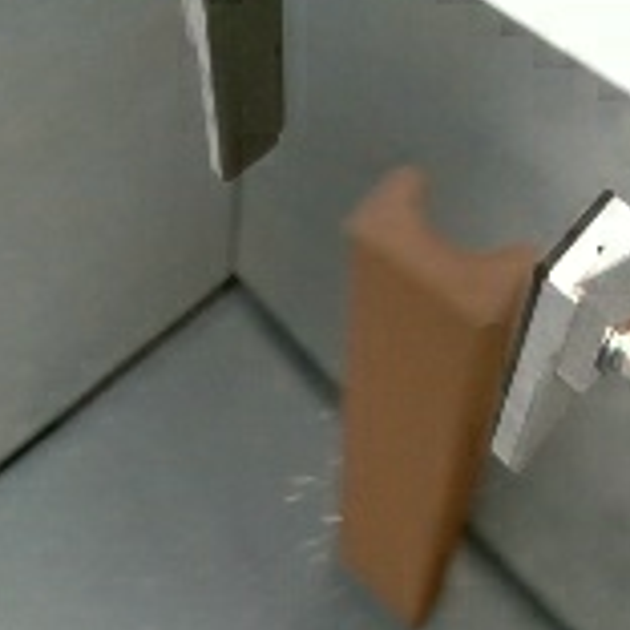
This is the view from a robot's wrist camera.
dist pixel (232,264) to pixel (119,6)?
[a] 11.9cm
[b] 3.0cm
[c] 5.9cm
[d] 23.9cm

[a] 11.9cm

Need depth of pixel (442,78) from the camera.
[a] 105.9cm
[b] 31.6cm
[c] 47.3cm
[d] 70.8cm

[b] 31.6cm

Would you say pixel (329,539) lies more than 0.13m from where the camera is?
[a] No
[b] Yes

[b] Yes

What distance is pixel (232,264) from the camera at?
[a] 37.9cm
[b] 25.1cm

[a] 37.9cm

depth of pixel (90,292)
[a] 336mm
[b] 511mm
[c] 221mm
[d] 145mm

[a] 336mm

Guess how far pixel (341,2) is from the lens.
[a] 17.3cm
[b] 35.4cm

[b] 35.4cm

